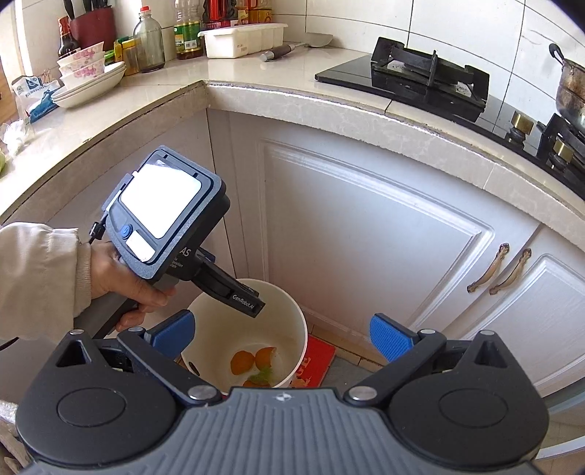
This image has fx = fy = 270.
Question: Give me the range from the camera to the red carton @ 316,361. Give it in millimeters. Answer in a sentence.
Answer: The camera sees the red carton @ 316,361 at a depth of 735 millimetres.

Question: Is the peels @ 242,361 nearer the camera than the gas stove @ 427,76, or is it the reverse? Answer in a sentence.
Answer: The nearer to the camera, of the peels @ 242,361 and the gas stove @ 427,76, is the gas stove.

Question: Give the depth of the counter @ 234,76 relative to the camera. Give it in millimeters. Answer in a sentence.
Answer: From the lens, the counter @ 234,76 is about 378 millimetres away.

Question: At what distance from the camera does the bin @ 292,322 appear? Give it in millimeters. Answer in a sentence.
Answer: The depth of the bin @ 292,322 is 561 millimetres.

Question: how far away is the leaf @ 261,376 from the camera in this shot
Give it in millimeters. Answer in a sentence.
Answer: The distance from the camera to the leaf @ 261,376 is 654 millimetres.

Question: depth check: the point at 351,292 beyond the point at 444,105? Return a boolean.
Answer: True

